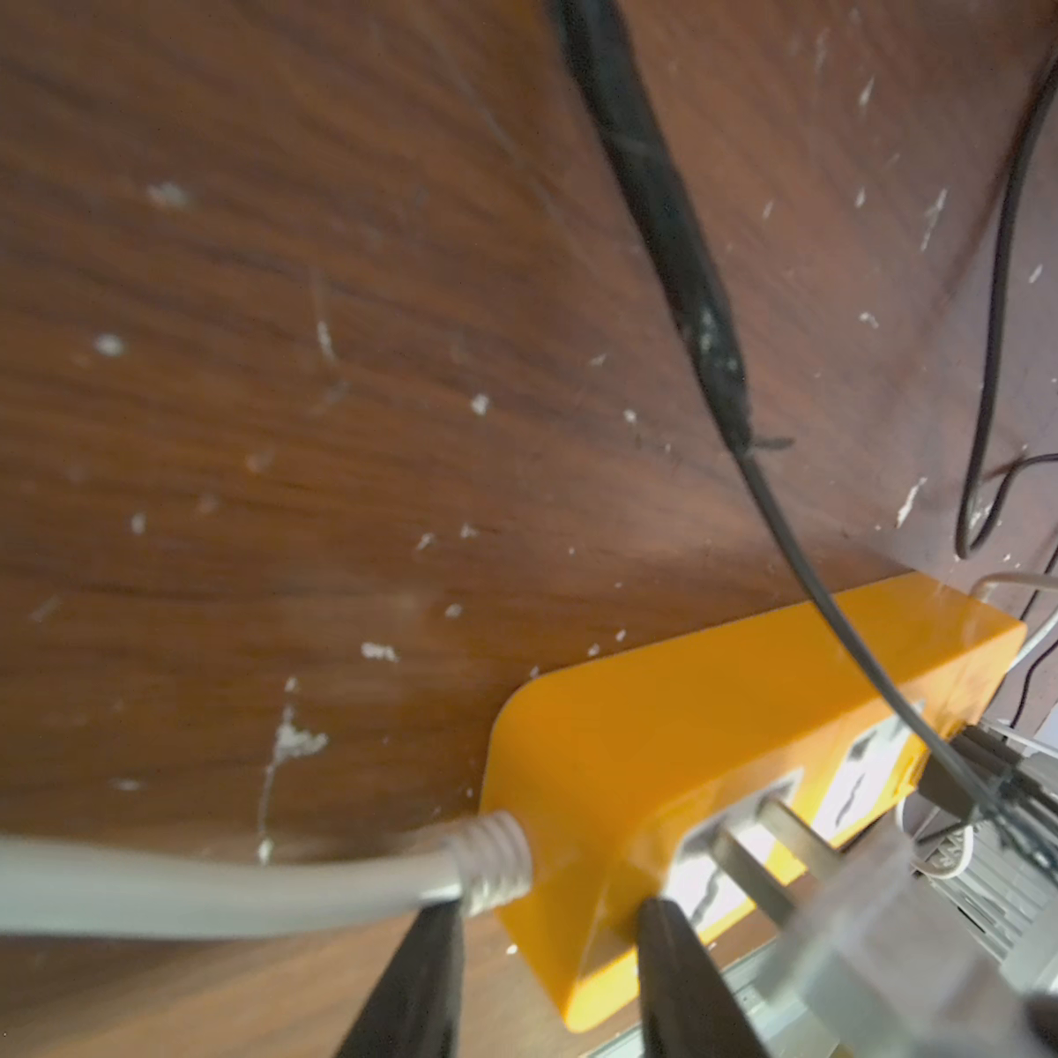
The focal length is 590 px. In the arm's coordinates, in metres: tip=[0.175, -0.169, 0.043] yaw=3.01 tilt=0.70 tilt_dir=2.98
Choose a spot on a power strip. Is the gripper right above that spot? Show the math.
Power strip: pixel (659, 733)
Where the gripper would land: (542, 889)
Gap right in the image ≈ 0.023 m
Gap up in the image ≈ 0.018 m
Image right, in the arm's axes = (cos(yaw), sin(yaw)) = (cos(3.01), sin(3.01)) = (-0.991, 0.131)
Image up, in the arm's axes = (-sin(yaw), cos(yaw)) = (-0.131, -0.991)
Move = gap right × image right + gap up × image up = 0.023 × (-0.991, 0.131) + 0.018 × (-0.131, -0.991) = (-0.025, -0.015) m
Goal = tip + move = (0.175, -0.169) + (-0.025, -0.015) = (0.150, -0.184) m
Distance to move = √((-0.025)² + (-0.015)²) = 0.029 m
Lined up (within 0.02 m)? 0.029 ≥ 0.02, so no
